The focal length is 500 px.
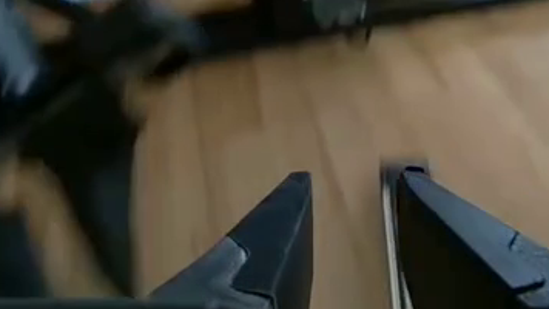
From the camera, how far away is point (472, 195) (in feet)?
1.245

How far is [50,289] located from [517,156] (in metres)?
0.346

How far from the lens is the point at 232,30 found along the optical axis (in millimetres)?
525

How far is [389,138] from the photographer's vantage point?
0.426 m

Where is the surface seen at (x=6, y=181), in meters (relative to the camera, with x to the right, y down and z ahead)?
(-0.227, 0.022, 0.445)

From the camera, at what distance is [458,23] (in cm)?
52.2

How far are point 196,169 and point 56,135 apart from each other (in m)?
0.238

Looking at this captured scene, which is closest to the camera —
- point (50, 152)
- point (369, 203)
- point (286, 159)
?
point (50, 152)

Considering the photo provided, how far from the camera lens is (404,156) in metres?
0.412

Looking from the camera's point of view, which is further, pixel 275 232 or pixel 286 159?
pixel 286 159

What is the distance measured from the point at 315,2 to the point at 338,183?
0.209 m

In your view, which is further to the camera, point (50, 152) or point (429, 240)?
point (50, 152)

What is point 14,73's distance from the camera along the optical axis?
0.641 ft

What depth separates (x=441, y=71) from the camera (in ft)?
1.558

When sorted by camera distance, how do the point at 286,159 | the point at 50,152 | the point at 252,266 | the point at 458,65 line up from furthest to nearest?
the point at 458,65
the point at 286,159
the point at 50,152
the point at 252,266

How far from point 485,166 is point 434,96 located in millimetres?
88

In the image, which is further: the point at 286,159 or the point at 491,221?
the point at 286,159

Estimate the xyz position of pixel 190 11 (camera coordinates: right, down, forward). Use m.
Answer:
(-0.094, -0.161, 0.558)

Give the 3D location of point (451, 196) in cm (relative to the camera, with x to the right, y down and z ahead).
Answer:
(3.2, 0.8, 8.9)

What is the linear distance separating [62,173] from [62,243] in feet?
0.740

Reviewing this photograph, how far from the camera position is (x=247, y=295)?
0.060 metres

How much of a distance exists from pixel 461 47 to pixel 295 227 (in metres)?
0.475

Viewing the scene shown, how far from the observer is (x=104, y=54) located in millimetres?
182
